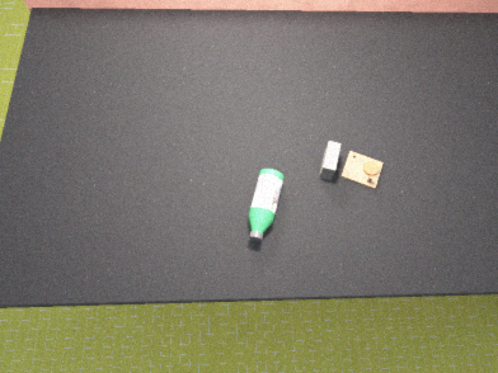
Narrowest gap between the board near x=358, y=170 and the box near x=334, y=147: 2.3 cm
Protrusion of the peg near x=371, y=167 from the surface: 0.8 cm
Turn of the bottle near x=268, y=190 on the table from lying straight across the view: 76 degrees
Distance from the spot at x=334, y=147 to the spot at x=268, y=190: 19.9 cm
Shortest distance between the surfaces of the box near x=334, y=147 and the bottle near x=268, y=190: 9.2 cm
